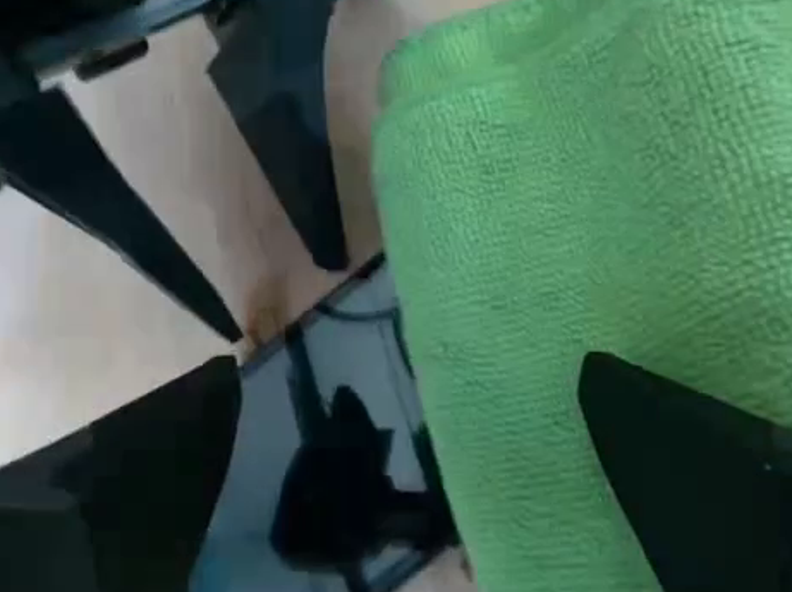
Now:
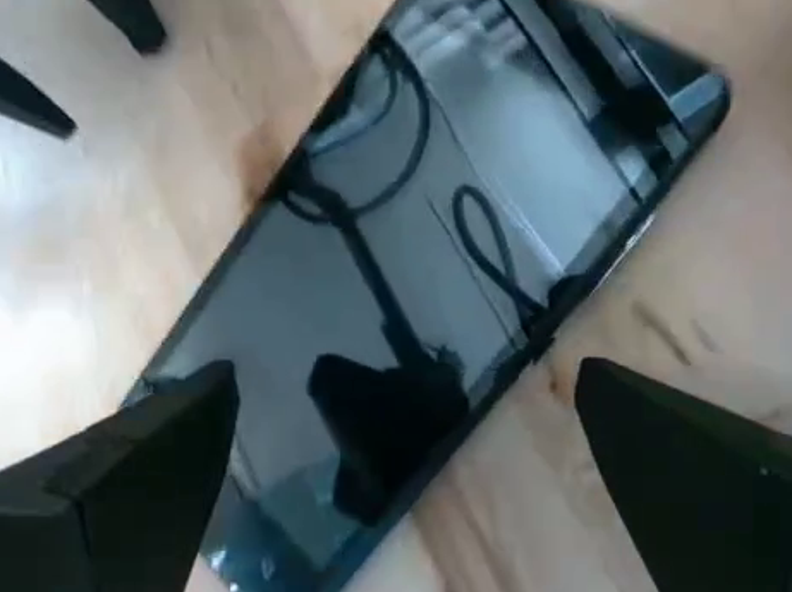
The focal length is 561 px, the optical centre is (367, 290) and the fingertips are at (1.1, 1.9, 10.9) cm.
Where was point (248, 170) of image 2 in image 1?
[254, 311]
